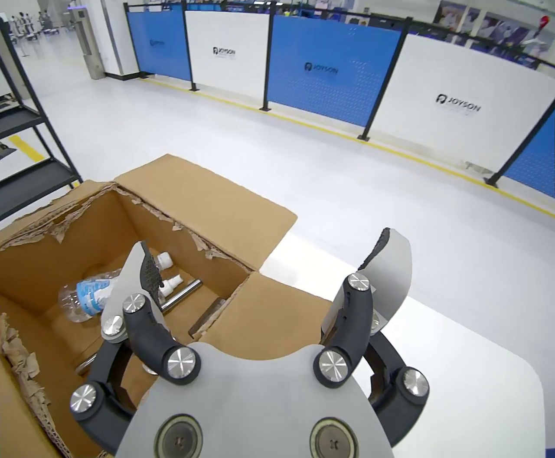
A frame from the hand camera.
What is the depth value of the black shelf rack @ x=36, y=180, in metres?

Roughly 1.16 m from the viewpoint.

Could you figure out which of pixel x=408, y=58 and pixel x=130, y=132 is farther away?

It would be pixel x=130, y=132.

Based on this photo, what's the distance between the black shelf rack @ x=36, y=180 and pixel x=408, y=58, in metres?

The distance is about 3.09 m.

